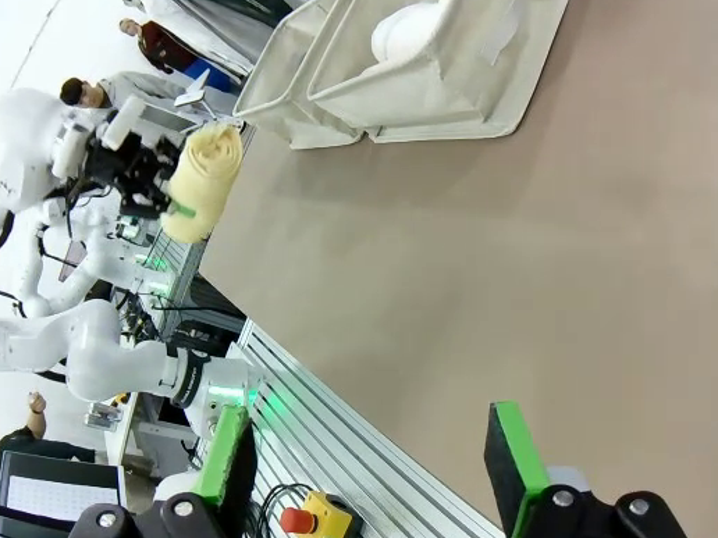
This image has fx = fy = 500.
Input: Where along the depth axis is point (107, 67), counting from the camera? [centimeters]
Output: About 467.5 cm
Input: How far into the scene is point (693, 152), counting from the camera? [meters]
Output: About 0.312 m
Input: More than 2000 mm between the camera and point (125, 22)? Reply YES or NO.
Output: YES
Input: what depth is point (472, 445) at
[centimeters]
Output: About 38.7 cm
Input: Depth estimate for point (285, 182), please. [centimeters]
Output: About 91.9 cm
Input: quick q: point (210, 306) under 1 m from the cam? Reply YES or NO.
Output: NO
